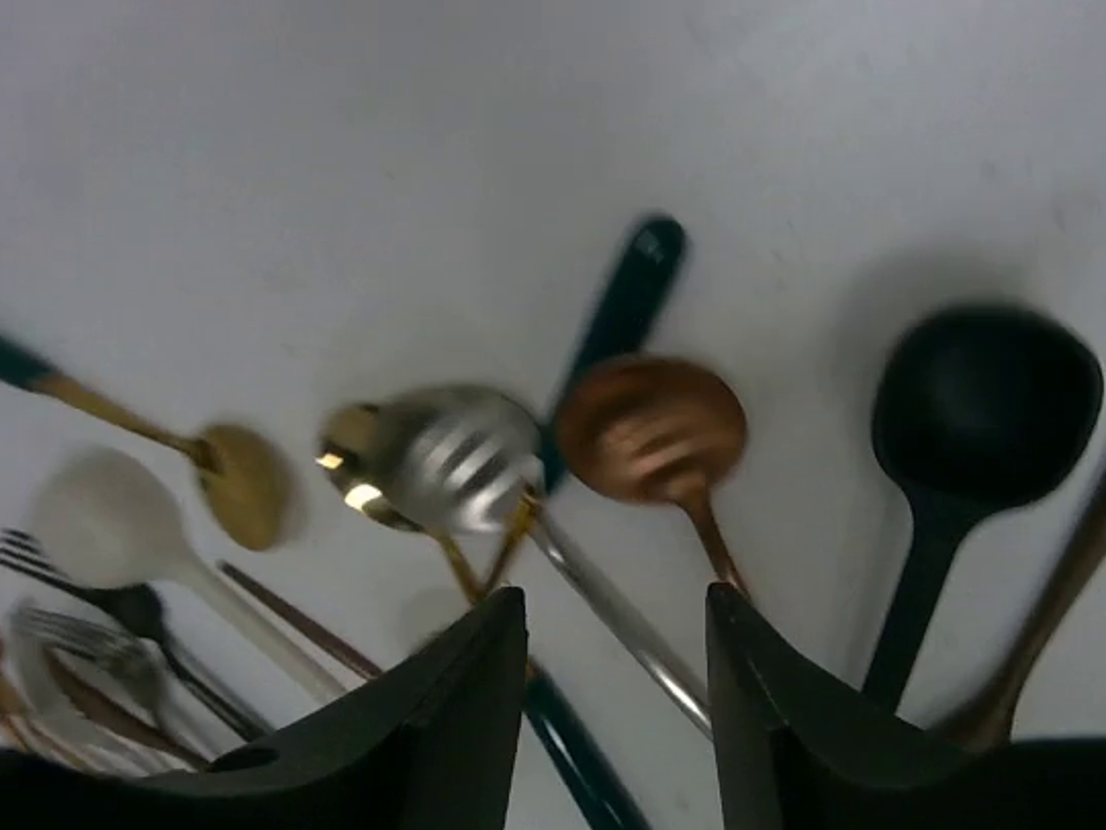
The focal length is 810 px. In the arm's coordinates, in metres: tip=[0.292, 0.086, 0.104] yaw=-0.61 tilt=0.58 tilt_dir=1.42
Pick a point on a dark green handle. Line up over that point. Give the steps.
Dark green handle: pixel (602, 777)
Going straight down, the gripper lands at: (696, 483)
Error right in the image ≈ -0.034 m
Error up in the image ≈ -0.112 m
Image right, in the arm's axes = (cos(yaw), sin(yaw)) = (cos(-0.61), sin(-0.61)) = (0.820, -0.573)
Image up, in the arm's axes = (-sin(yaw), cos(yaw)) = (0.573, 0.820)
Move = error right × image right + error up × image up = -0.034 × (0.820, -0.573) + (-0.112) × (0.573, 0.820) = (-0.092, -0.072) m
Goal = tip + move = (0.292, 0.086) + (-0.092, -0.072) = (0.200, 0.014) m
Distance to move = √((-0.092)² + (-0.072)²) = 0.117 m
Already lined up (within 0.02 m)? 0.117 ≥ 0.02, so no
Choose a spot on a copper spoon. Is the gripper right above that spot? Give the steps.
Copper spoon: pixel (651, 428)
Going straight down, the gripper lands at: (696, 483)
Error right in the image ≈ -0.010 m
Error up in the image ≈ 0.015 m
Image right, in the arm's axes = (cos(yaw), sin(yaw)) = (cos(-0.61), sin(-0.61)) = (0.820, -0.573)
Image up, in the arm's axes = (-sin(yaw), cos(yaw)) = (0.573, 0.820)
Move = error right × image right + error up × image up = -0.010 × (0.820, -0.573) + 0.015 × (0.573, 0.820) = (0.000, 0.018) m
Goal = tip + move = (0.292, 0.086) + (0.000, 0.018) = (0.292, 0.104) m
Distance to move = √(0.000² + 0.018²) = 0.018 m
Lined up (within 0.02 m)? 0.018 < 0.02, so yes
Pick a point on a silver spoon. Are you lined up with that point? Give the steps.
Silver spoon: pixel (467, 460)
Going straight down, the gripper lands at: (696, 483)
Error right in the image ≈ -0.066 m
Error up in the image ≈ 0.000 m
Image right, in the arm's axes = (cos(yaw), sin(yaw)) = (cos(-0.61), sin(-0.61)) = (0.820, -0.573)
Image up, in the arm's axes = (-sin(yaw), cos(yaw)) = (0.573, 0.820)
Move = error right × image right + error up × image up = -0.066 × (0.820, -0.573) + 0.000 × (0.573, 0.820) = (-0.054, 0.038) m
Goal = tip + move = (0.292, 0.086) + (-0.054, 0.038) = (0.238, 0.124) m
Distance to move = √((-0.054)² + 0.038²) = 0.066 m
Lined up (within 0.02 m)? 0.066 ≥ 0.02, so no
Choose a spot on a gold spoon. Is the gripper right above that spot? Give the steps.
Gold spoon: pixel (242, 481)
Going straight down, the gripper lands at: (696, 483)
Error right in the image ≈ -0.144 m
Error up in the image ≈ -0.012 m
Image right, in the arm's axes = (cos(yaw), sin(yaw)) = (cos(-0.61), sin(-0.61)) = (0.820, -0.573)
Image up, in the arm's axes = (-sin(yaw), cos(yaw)) = (0.573, 0.820)
Move = error right × image right + error up × image up = -0.144 × (0.820, -0.573) + (-0.012) × (0.573, 0.820) = (-0.125, 0.073) m
Goal = tip + move = (0.292, 0.086) + (-0.125, 0.073) = (0.167, 0.159) m
Distance to move = √((-0.125)² + 0.073²) = 0.145 m
Lined up (within 0.02 m)? 0.145 ≥ 0.02, so no
